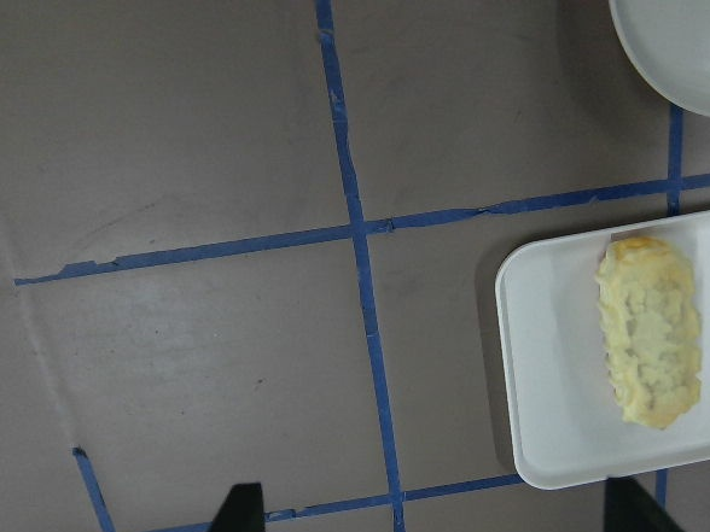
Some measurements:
If the plate located at (572, 439) were pushed to the right in the image, would it end up nearer the photo's centre? -> no
Would turning the camera left swing it toward or away from the plate located at (572, 439)? -> away from
